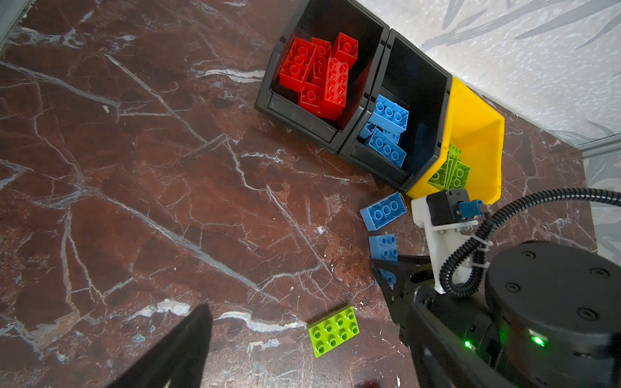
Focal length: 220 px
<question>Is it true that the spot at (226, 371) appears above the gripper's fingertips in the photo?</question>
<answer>No.</answer>
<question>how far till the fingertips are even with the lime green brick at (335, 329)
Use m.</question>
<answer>Approx. 0.106m.</answer>
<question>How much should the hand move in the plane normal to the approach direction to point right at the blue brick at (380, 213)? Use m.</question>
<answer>Right 0.102m / down 0.077m.</answer>
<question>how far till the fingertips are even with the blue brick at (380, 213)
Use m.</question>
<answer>Approx. 0.203m.</answer>
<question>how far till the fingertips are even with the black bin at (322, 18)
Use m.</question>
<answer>Approx. 0.330m.</answer>
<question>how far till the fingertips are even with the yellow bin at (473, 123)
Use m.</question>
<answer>Approx. 0.329m.</answer>
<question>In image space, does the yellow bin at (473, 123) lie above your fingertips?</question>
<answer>Yes.</answer>
